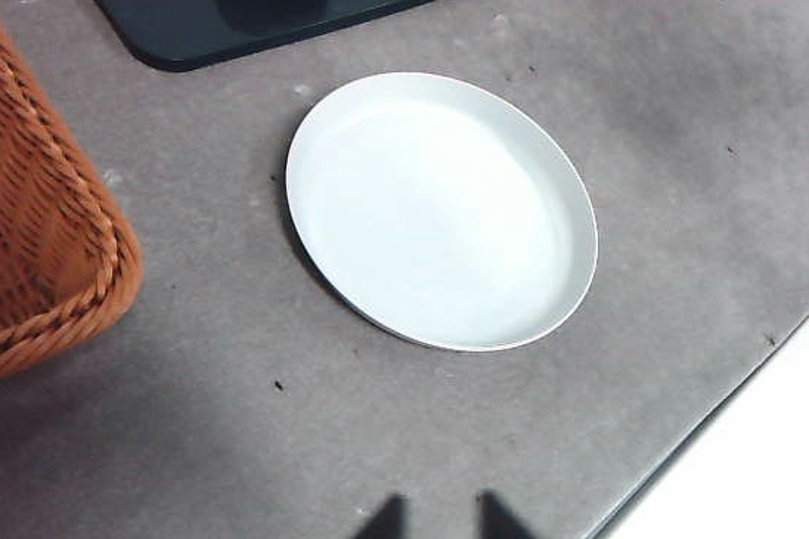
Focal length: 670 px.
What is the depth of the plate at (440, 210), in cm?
38.1
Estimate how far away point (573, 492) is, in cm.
35.7
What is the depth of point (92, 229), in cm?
26.1
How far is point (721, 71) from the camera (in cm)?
55.7
